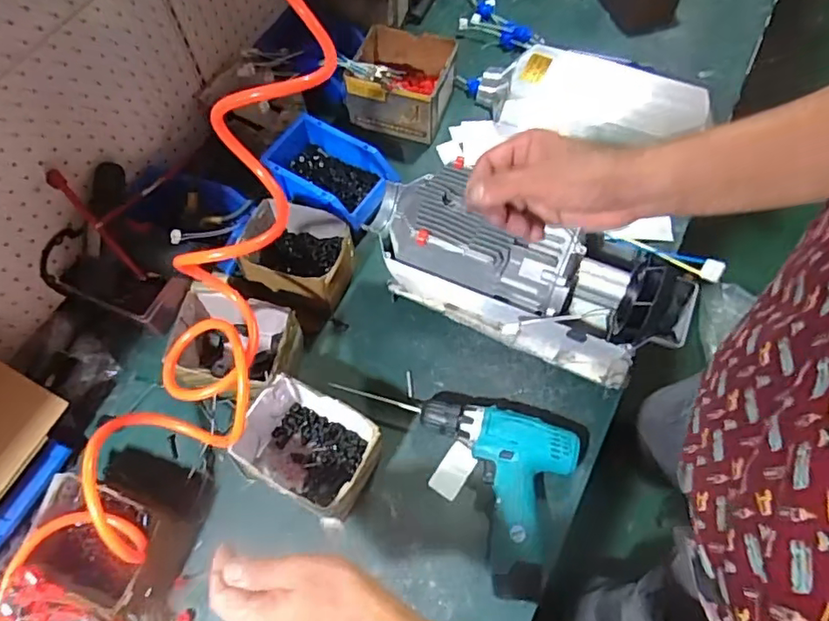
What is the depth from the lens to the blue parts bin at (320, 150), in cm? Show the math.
Edges: (267, 148), (381, 204)
Physical span across the view ≈ 19.3 cm
Apparent span = √((381 − 267)² + (204 − 148)²) = 127 px
Focal length ≈ 580 px
Distance from the camera = focal length × physical span ÷ apparent span = 580 × 19.3 ÷ 127 = 88.1 cm
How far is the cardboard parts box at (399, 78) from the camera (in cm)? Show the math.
Edges: (425, 32), (400, 141)
Physical span across the view ≈ 18.4 cm
Apparent span = √((425 − 400)² + (141 − 32)²) = 112 px
Distance from the camera = focal length × physical span ÷ apparent span = 580 × 18.4 ÷ 112 = 95.3 cm
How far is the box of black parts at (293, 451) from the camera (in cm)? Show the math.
Edges: (247, 411), (368, 479)
Physical span across the view ≈ 16.3 cm
Apparent span = √((368 − 247)² + (479 − 411)²) = 139 px
Distance from the camera = focal length × physical span ÷ apparent span = 580 × 16.3 ÷ 139 = 68.0 cm
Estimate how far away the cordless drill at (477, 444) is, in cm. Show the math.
Edges: (330, 386), (537, 601)
Physical span across the view ≈ 34.8 cm
Apparent span = √((537 − 330)² + (601 − 386)²) = 298 px
Distance from the camera = focal length × physical span ÷ apparent span = 580 × 34.8 ÷ 298 = 67.7 cm
